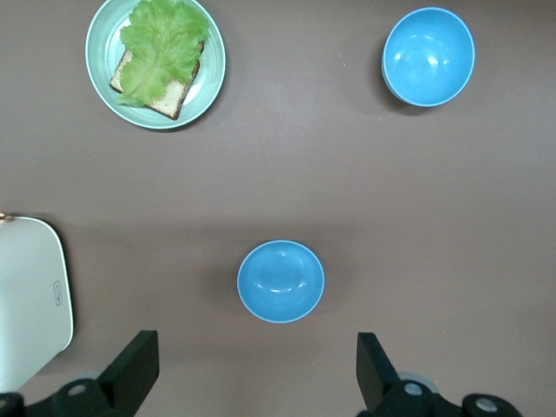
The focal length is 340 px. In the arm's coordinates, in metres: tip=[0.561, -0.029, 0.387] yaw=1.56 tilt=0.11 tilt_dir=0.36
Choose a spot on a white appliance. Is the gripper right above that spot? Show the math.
White appliance: at (36, 301)
Where the gripper would land: (265, 206)
Gap right in the picture ≈ -0.321 m
Gap up in the picture ≈ -0.110 m
Picture right, in the arm's axes = (cos(yaw), sin(yaw)) = (cos(1.56), sin(1.56)) = (0.011, 1.000)
Picture up, in the arm's axes = (-sin(yaw), cos(yaw)) = (-1.000, 0.011)
Move = gap right * picture right + gap up * picture up = -0.321 * (0.011, 1.000) + (-0.110) * (-1.000, 0.011) = (0.106, -0.322) m
Target = tip + move = (0.561, -0.029) + (0.106, -0.322) = (0.667, -0.351) m
Distance to move = sqrt(0.106^2 + (-0.322)^2) = 0.339 m
Lined up (within 0.02 m)? 0.339 >= 0.02, so no
